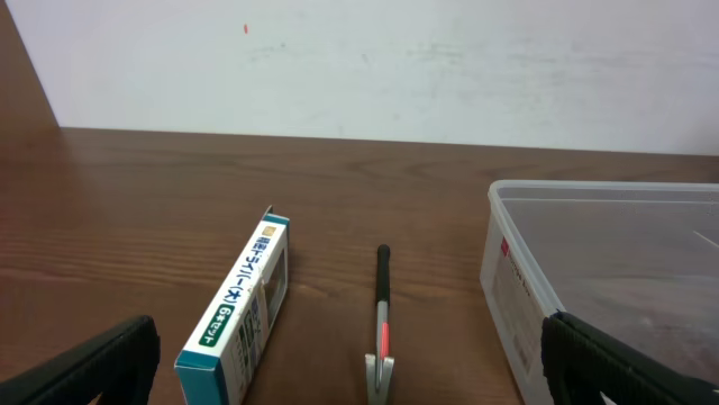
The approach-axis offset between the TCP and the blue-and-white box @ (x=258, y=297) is 11.7 centimetres.
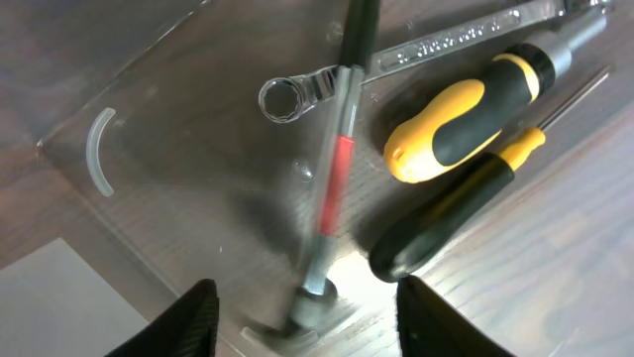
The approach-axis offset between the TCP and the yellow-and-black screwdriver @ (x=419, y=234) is 4.5 centimetres.
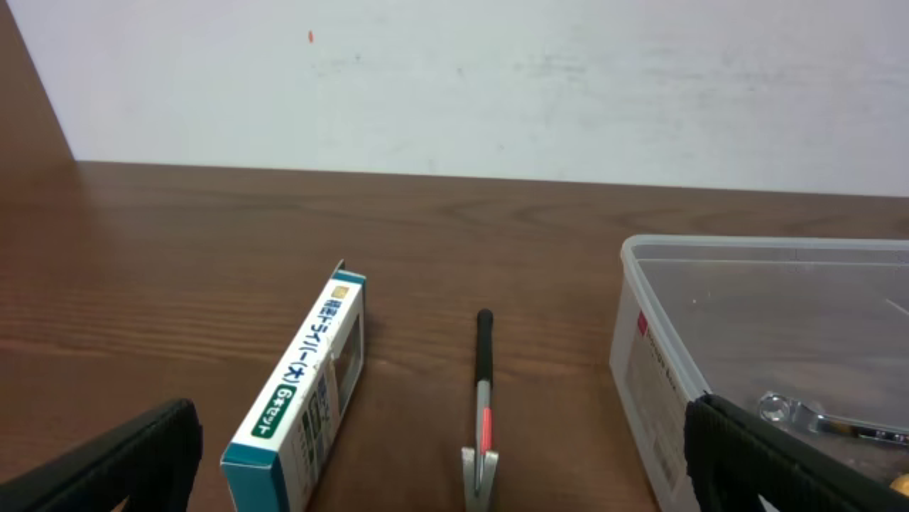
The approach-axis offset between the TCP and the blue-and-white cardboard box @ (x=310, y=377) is 10.3 centimetres.
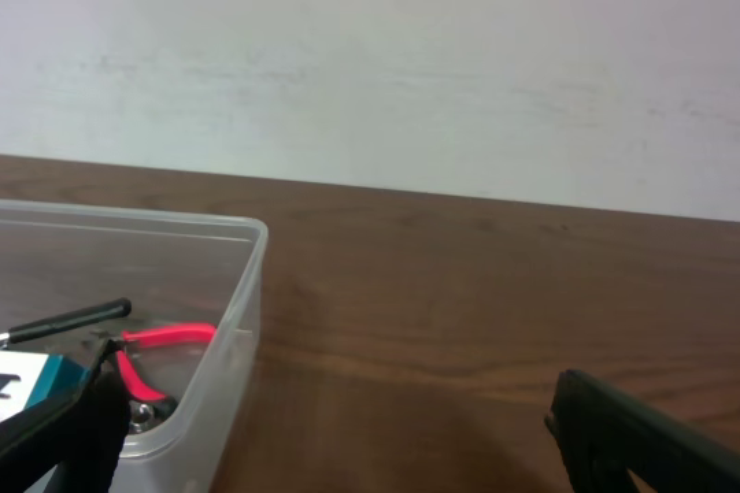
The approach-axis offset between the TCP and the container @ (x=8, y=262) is 24.1 centimetres.
